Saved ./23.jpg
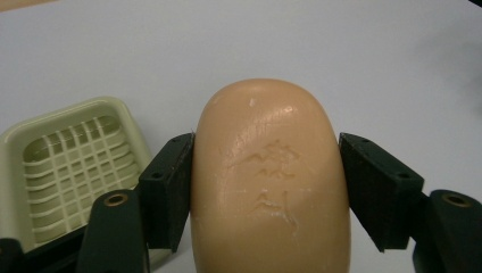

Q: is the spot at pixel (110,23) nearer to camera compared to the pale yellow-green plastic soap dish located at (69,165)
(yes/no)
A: No.
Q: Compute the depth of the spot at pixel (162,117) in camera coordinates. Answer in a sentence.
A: I'd estimate 22.0 cm.
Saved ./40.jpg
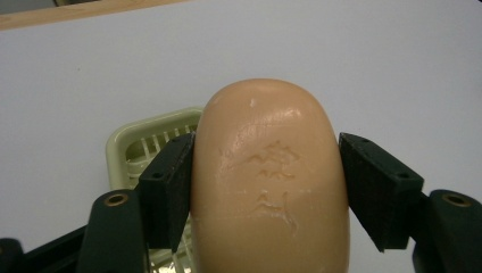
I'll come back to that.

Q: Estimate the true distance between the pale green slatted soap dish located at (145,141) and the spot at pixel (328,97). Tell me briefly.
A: Somewhere around 18.5 cm.
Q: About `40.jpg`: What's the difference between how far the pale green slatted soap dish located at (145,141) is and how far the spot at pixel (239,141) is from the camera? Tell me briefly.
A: Something like 11.3 cm.
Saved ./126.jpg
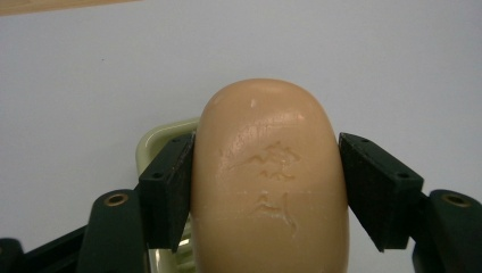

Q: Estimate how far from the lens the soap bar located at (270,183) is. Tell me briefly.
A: 7.6 cm or so.
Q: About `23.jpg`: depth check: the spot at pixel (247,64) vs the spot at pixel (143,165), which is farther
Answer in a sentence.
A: The spot at pixel (247,64), it's more distant.
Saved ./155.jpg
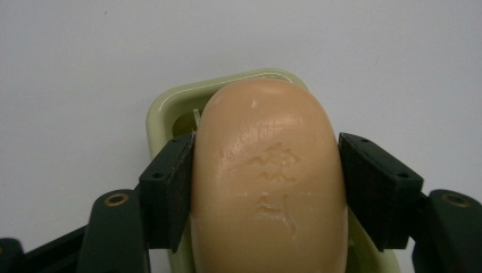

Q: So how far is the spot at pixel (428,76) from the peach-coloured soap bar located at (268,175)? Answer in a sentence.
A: They're about 17.9 cm apart.
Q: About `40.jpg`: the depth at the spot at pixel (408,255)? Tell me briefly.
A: Estimated at 18.0 cm.
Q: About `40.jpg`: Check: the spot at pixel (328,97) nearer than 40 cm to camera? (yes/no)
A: Yes.
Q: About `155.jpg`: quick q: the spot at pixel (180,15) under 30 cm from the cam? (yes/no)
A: Yes.
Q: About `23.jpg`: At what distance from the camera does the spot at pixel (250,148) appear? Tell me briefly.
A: About 8.0 cm.
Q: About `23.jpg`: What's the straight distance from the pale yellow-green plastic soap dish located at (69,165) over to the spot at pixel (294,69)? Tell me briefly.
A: About 22.2 cm.
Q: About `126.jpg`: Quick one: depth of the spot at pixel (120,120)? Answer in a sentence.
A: The camera is 20.3 cm from the spot at pixel (120,120).
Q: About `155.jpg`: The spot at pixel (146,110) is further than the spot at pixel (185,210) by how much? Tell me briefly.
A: 7.6 cm behind.
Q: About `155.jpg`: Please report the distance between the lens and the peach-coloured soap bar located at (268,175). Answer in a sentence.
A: I'd say 7.7 cm.
